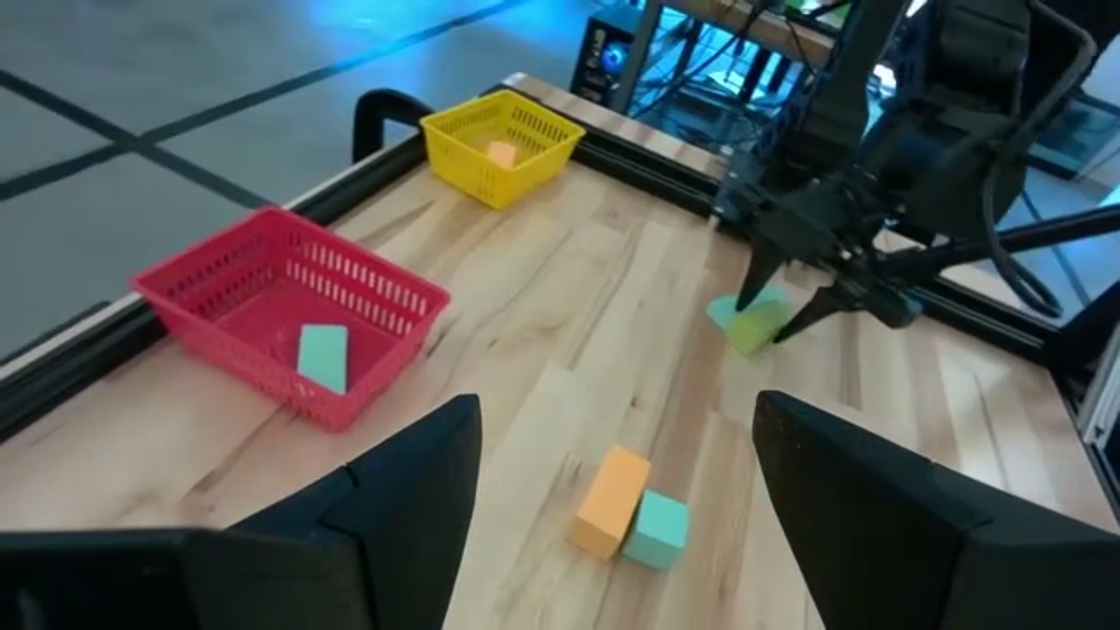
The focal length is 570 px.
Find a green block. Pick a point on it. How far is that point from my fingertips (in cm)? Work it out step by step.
Where the fingertips would meet: pixel (618, 420), depth ~ 11.0 cm
Green block: pixel (658, 534), depth ~ 32.7 cm
Ahead = object depth - fingertip depth = 32.7 - 11.0 = 21.7 cm
Right of the fingertips ~ 4.4 cm
Down from the fingertips ~ 10.5 cm
Straight-line distance = sqrt(ahead**2 + right**2 + down**2) = sqrt(21.7**2 + 4.4**2 + 10.5**2) = 24.5 cm
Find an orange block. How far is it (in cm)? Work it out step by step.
Location: (604, 515)
Edge pixels: (588, 552), (634, 454)
Size in pixels = sqrt((634 - 588)**2 + (552 - 454)**2) = 108 px
True size ~ 6.6 cm
Depth = focal length * true size / size in pixels = 570 * 6.6 / 108 = 34.8 cm
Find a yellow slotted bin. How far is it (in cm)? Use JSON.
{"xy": [503, 116], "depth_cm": 66.2}
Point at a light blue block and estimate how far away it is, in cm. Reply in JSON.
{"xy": [721, 308], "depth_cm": 53.1}
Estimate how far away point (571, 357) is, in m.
0.454
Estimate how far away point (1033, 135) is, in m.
0.347
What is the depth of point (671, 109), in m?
2.740
